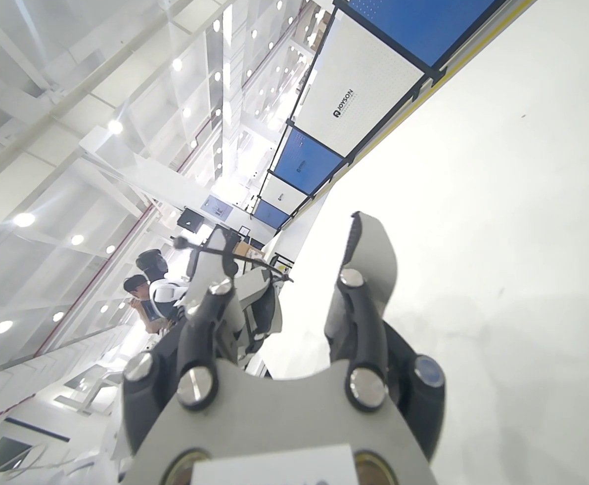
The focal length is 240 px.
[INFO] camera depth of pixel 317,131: 2.953 m
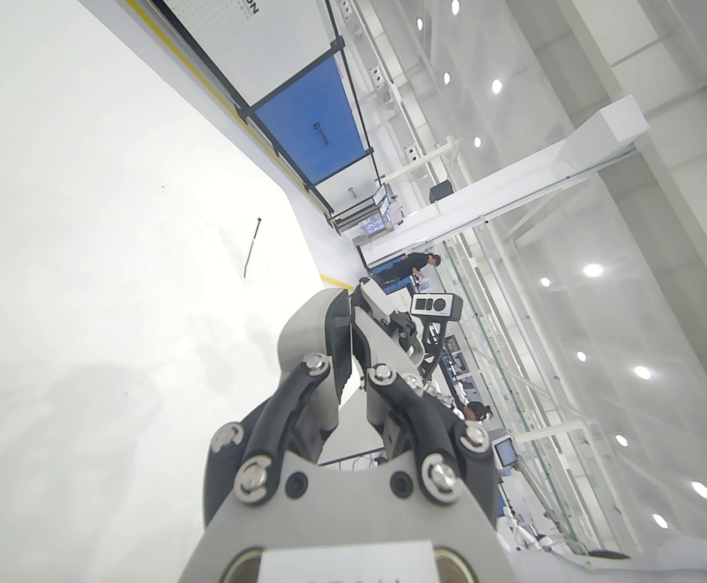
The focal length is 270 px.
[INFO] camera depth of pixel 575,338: 3.626 m
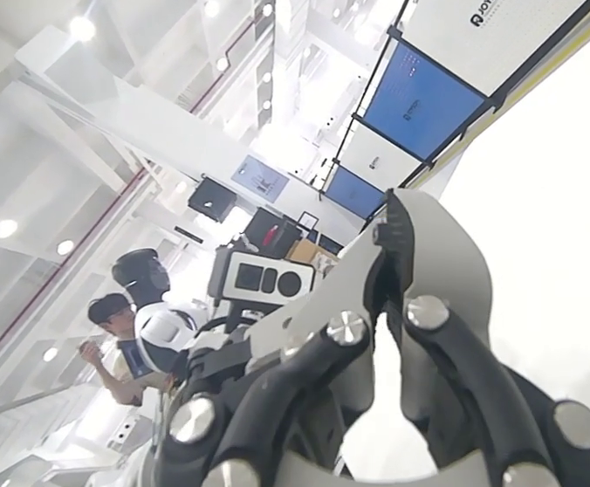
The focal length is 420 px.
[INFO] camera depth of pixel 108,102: 6.467 m
